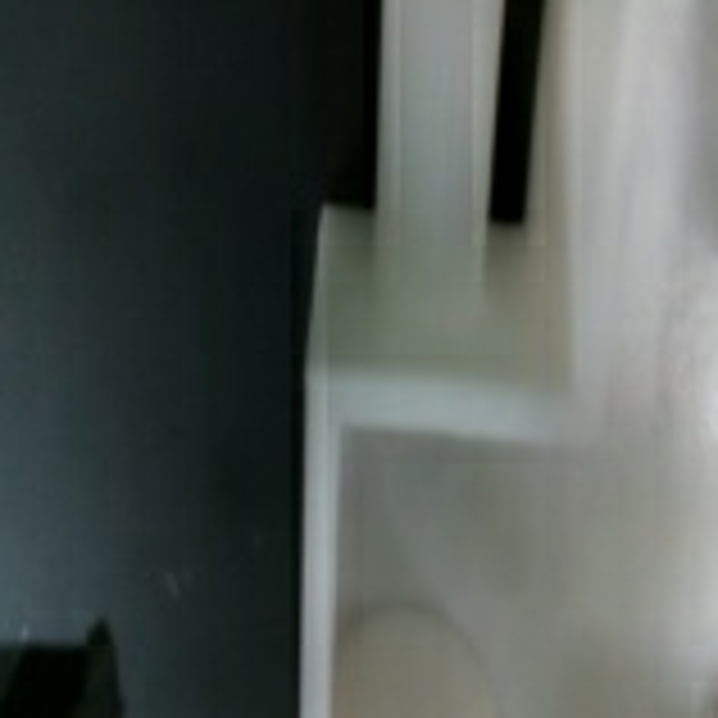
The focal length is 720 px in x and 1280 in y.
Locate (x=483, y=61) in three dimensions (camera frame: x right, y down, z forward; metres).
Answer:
(0.018, -0.024, 0.102)

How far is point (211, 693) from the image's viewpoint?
13.5 cm

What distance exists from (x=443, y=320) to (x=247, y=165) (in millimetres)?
35

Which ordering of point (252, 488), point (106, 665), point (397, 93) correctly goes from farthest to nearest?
point (252, 488) > point (397, 93) > point (106, 665)

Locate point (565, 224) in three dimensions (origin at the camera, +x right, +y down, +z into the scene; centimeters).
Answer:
(3.2, -1.2, 10.9)

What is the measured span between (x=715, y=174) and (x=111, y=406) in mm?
98

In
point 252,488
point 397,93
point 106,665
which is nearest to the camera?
point 106,665

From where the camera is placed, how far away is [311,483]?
0.402 ft

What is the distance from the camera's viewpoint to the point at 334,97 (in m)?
0.106

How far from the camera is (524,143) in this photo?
4.21 inches

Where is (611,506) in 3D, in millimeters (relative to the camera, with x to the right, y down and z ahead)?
(43, 14, 122)

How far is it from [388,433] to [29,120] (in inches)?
2.43

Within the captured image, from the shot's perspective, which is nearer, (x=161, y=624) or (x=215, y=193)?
(x=215, y=193)

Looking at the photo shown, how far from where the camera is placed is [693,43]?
102 mm

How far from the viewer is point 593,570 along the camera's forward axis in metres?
0.125

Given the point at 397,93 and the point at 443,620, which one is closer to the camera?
the point at 397,93

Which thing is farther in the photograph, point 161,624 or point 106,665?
point 161,624

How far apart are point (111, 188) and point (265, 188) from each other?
2.4 cm

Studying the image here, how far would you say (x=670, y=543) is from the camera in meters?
0.123

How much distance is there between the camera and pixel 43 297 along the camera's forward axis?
0.380 ft

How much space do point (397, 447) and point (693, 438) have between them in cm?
4.9

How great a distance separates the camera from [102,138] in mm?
109

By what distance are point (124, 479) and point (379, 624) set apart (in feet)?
0.151
